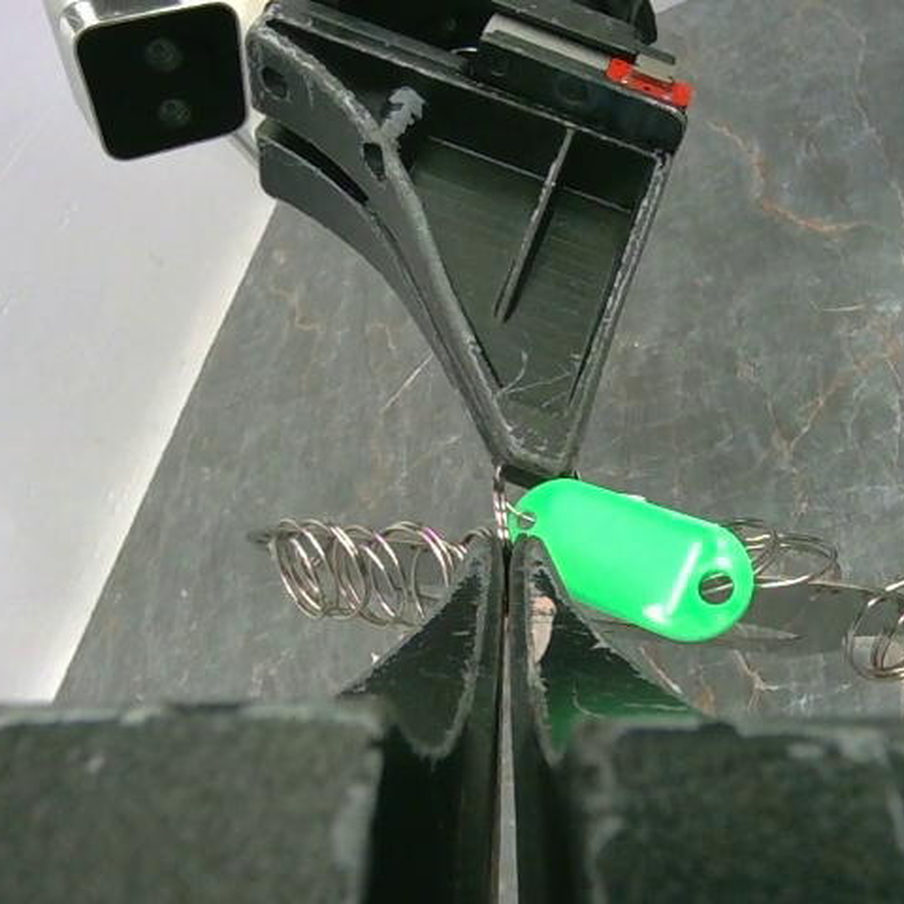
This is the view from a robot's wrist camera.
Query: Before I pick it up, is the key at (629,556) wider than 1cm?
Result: yes
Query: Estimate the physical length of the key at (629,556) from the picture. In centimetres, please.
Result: 4.4cm
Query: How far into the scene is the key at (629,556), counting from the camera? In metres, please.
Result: 0.145m
